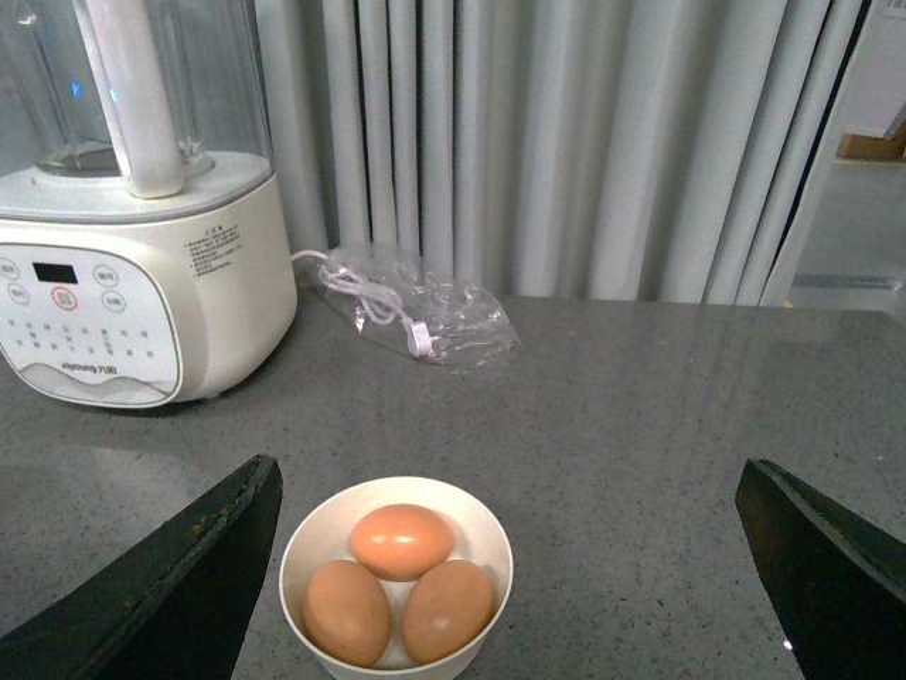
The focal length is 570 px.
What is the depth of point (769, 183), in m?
0.583
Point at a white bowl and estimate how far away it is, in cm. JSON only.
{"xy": [290, 568], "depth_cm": 28.7}
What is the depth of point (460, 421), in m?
0.462
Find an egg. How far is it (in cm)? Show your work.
Position in the image: (404, 539)
Opposite edges: (350, 543), (453, 543)
Span in the image = 453 − 350 = 103 px
Actual span ≈ 5.8 cm
Depth = focal length × actual span / span in the image = 570 × 5.8 / 103 = 32.1 cm
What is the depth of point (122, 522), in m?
0.366
